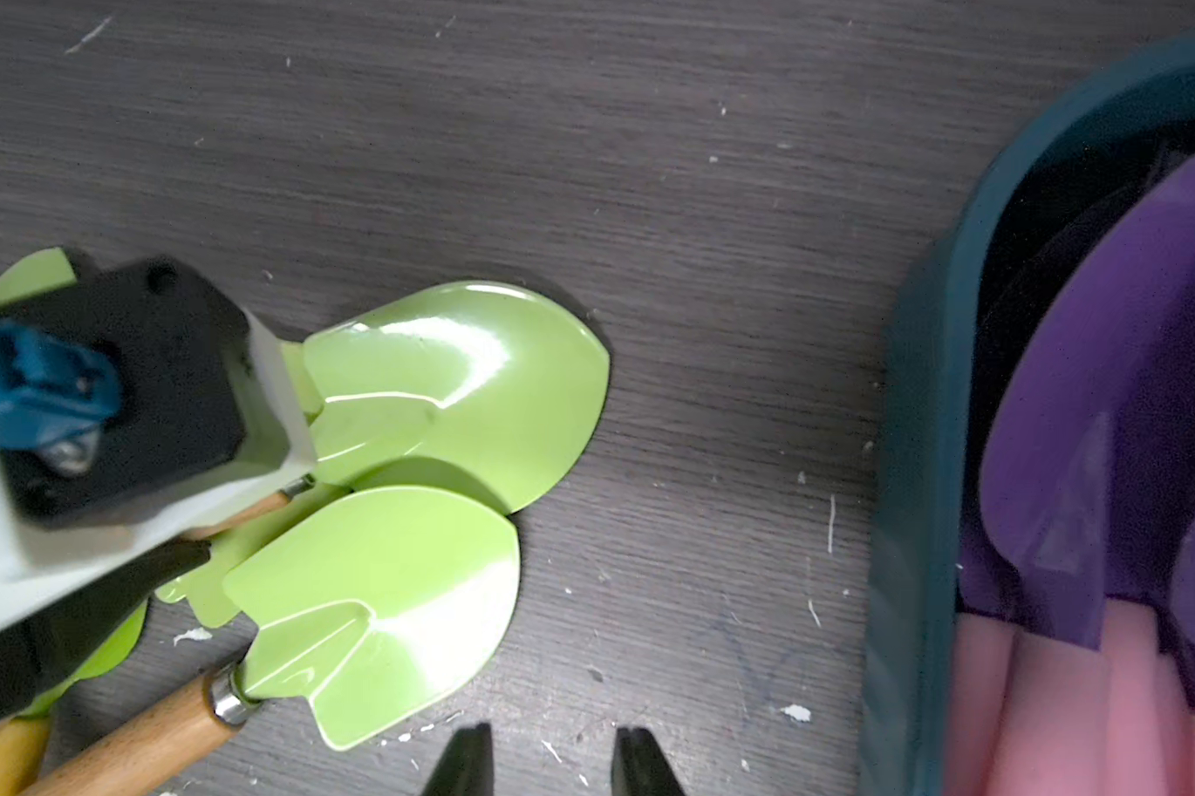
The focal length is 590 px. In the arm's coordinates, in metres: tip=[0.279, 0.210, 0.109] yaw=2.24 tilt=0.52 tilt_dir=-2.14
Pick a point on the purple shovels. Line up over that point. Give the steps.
Purple shovels: at (1171, 391)
Going straight down, the gripper lands at: (622, 596)
Error right in the image ≈ 0.124 m
Error up in the image ≈ 0.059 m
Image right, in the arm's axes = (cos(yaw), sin(yaw)) = (cos(2.24), sin(2.24)) = (-0.620, 0.784)
Image up, in the arm's axes = (-sin(yaw), cos(yaw)) = (-0.784, -0.620)
Move = error right × image right + error up × image up = 0.124 × (-0.620, 0.784) + 0.059 × (-0.784, -0.620) = (-0.123, 0.061) m
Goal = tip + move = (0.279, 0.210) + (-0.123, 0.061) = (0.156, 0.271) m
Distance to move = √((-0.123)² + 0.061²) = 0.137 m
Already lined up (within 0.02 m)? 0.137 ≥ 0.02, so no
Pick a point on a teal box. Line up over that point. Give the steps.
Teal box: at (926, 574)
Going straight down, the gripper lands at: (622, 596)
Error right in the image ≈ 0.066 m
Error up in the image ≈ 0.023 m
Image right, in the arm's axes = (cos(yaw), sin(yaw)) = (cos(2.24), sin(2.24)) = (-0.620, 0.784)
Image up, in the arm's axes = (-sin(yaw), cos(yaw)) = (-0.784, -0.620)
Move = error right × image right + error up × image up = 0.066 × (-0.620, 0.784) + 0.023 × (-0.784, -0.620) = (-0.059, 0.037) m
Goal = tip + move = (0.279, 0.210) + (-0.059, 0.037) = (0.220, 0.247) m
Distance to move = √((-0.059)² + 0.037²) = 0.070 m
Already lined up (within 0.02 m)? 0.070 ≥ 0.02, so no
